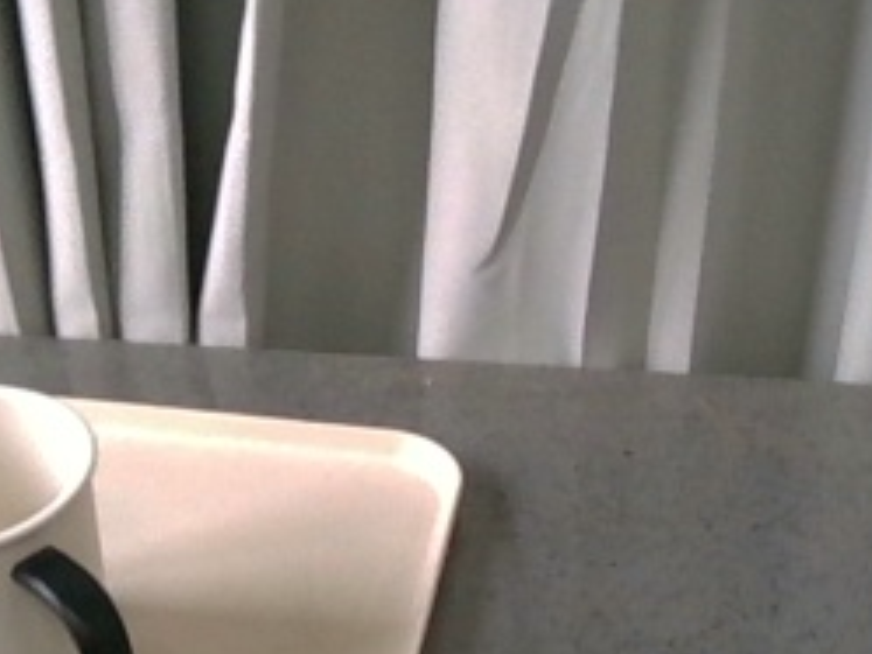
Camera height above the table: 31.4 cm
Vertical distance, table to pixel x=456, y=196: 8.6 cm
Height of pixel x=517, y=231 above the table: 7.3 cm
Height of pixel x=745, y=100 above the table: 12.8 cm
